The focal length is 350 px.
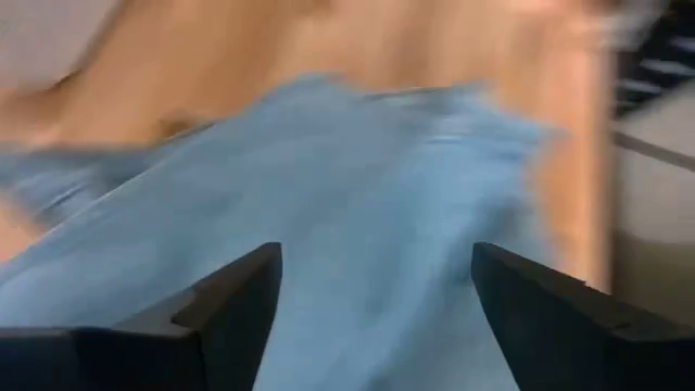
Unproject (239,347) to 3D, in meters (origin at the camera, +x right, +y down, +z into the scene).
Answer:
(-0.023, 0.031, 0.074)

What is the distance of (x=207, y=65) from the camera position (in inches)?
11.72

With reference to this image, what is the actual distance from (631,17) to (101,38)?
1.788ft

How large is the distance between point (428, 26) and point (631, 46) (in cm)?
34.3

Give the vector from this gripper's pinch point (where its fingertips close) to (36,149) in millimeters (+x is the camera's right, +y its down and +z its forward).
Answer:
(-237, -55, 142)

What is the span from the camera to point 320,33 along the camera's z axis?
331mm

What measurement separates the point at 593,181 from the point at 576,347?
34.7 centimetres

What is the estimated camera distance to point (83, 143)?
259mm

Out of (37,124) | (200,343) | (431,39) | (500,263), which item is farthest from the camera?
(431,39)

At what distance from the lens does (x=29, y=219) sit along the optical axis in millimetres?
237

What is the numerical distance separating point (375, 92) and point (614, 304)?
28.3 centimetres

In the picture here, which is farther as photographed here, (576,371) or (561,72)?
(561,72)

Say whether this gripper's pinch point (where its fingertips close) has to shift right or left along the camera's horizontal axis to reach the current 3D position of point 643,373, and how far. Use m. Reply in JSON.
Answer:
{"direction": "right", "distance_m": 0.034}

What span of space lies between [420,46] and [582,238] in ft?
0.79

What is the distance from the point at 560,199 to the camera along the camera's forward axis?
331 millimetres

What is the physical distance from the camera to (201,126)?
0.28 m

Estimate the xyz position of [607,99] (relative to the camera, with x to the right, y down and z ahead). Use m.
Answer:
(0.286, -0.110, 0.386)

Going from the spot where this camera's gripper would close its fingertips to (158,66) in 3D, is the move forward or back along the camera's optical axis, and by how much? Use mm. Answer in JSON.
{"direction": "forward", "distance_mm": 179}

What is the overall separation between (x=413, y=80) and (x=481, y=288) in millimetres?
276

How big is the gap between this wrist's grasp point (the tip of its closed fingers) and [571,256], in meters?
0.28

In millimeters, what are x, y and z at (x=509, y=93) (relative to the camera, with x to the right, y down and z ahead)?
(163, -107, 358)

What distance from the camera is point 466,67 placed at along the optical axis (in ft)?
1.17

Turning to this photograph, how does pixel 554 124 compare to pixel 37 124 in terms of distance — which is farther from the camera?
pixel 554 124

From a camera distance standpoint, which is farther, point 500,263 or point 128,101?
point 128,101

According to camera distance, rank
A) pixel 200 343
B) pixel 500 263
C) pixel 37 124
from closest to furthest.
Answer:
pixel 200 343
pixel 500 263
pixel 37 124

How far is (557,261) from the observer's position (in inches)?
12.16

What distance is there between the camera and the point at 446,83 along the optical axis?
344mm
